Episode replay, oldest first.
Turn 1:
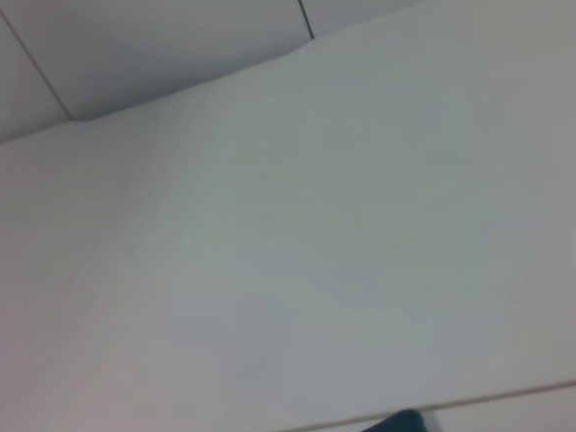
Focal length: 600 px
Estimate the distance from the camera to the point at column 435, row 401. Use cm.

34.7 cm.

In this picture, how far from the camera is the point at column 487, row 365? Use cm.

35.3 cm.

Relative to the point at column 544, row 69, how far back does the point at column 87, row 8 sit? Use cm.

25.0 cm.

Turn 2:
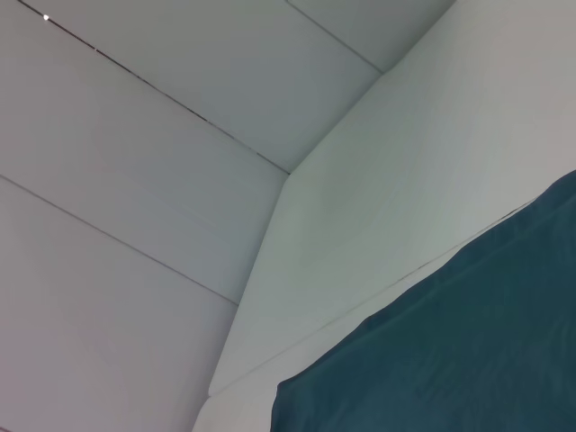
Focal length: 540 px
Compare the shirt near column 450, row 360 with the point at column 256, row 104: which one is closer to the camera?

The shirt near column 450, row 360.

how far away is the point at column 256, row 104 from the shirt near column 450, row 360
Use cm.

91.2 cm.

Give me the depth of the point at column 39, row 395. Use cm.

90.1 cm.

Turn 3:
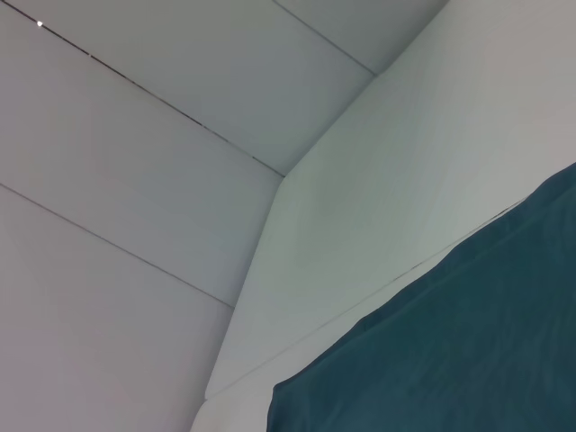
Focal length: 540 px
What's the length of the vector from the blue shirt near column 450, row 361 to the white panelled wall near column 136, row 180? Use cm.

90.5 cm.

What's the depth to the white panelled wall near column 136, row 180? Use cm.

118.4 cm.

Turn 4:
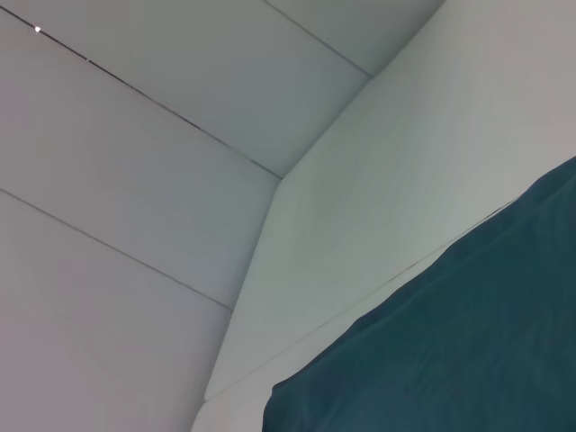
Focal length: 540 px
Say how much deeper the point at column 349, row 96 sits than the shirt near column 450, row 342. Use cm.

72.0 cm.

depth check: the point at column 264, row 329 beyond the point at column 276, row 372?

Yes.

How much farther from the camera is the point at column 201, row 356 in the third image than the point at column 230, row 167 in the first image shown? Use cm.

43.1 cm.

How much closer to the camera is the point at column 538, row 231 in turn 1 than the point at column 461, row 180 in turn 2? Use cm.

17.0 cm.

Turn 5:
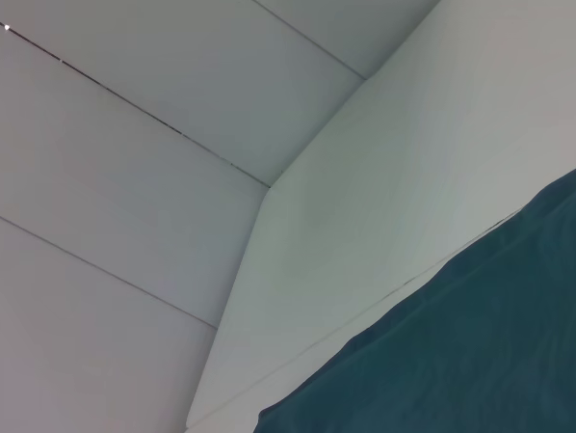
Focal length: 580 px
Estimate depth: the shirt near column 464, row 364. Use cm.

42.6 cm.

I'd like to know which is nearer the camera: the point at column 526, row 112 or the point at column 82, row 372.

The point at column 526, row 112.

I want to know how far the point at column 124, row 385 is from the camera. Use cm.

102.2 cm.

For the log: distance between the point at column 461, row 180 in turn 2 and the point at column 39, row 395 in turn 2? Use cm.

74.8 cm.

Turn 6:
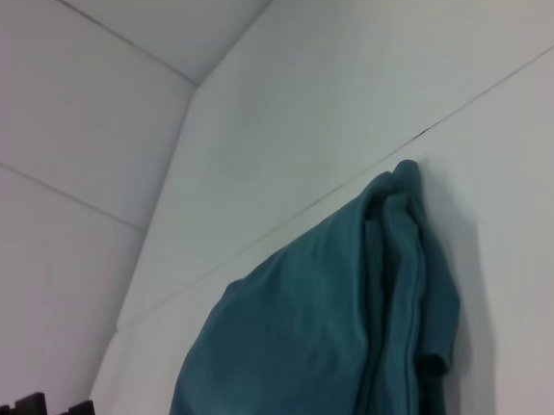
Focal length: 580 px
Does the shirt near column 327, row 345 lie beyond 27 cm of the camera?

Yes.

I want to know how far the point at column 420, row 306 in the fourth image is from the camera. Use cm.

51.0 cm.

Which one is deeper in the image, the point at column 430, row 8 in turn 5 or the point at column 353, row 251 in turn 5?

The point at column 430, row 8 in turn 5.

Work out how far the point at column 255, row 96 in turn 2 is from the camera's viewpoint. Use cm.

122.2 cm.

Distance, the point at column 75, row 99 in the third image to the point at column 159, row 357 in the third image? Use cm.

57.9 cm.

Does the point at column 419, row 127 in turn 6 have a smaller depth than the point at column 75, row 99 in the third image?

Yes.

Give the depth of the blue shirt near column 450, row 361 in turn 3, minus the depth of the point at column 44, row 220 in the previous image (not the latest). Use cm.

-66.0 cm.

